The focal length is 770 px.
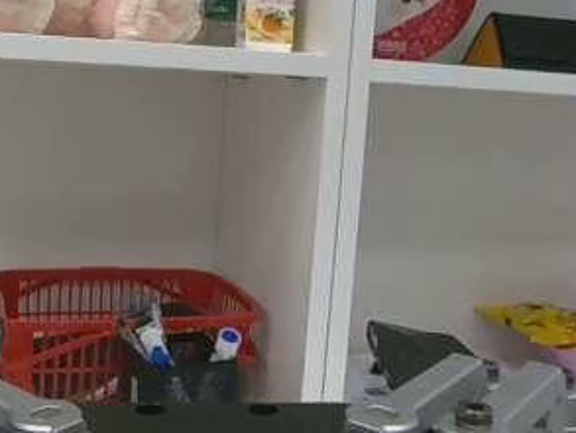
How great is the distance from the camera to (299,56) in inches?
23.83

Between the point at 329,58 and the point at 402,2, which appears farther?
the point at 402,2

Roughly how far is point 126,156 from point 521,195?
1.647 ft

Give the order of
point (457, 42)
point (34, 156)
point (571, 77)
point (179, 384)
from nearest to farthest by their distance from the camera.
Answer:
point (179, 384) → point (571, 77) → point (34, 156) → point (457, 42)

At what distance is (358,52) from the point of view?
0.625 meters

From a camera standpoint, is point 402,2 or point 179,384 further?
point 402,2

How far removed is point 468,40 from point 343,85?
0.372 m

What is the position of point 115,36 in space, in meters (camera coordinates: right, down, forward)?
(-0.138, -0.145, 0.599)

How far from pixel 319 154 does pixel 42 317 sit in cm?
35.4

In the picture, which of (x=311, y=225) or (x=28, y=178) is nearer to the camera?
(x=311, y=225)

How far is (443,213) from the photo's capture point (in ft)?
3.196

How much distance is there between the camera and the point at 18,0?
0.538 metres

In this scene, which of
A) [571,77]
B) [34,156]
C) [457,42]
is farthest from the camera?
[457,42]

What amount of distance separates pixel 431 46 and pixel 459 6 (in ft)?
0.173

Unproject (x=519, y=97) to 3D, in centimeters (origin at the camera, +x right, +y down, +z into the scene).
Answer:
(27.5, -14.5, 98.0)

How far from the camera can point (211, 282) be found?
82.6 cm

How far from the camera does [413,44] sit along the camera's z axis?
829mm

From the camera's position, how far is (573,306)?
3.532ft

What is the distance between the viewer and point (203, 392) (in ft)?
2.006

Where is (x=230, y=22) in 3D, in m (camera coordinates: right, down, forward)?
(-0.050, -0.172, 0.674)

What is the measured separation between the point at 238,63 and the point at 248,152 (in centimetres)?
19.4

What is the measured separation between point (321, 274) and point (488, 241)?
0.421 meters

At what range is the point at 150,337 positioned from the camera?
592mm
